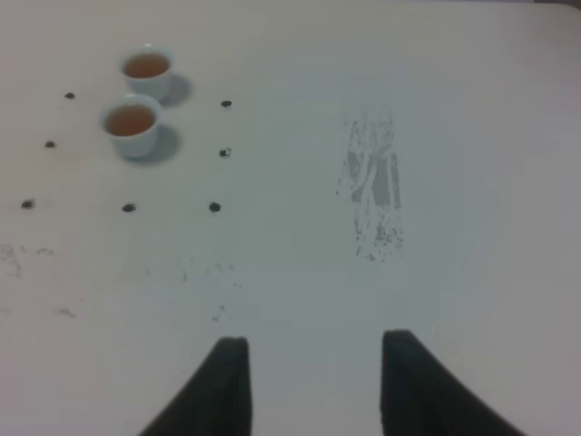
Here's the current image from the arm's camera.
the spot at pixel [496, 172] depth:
505 millimeters
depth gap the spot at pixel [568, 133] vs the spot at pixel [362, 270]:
99 millimeters
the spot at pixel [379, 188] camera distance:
491 millimeters
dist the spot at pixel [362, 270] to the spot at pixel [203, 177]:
168 millimeters
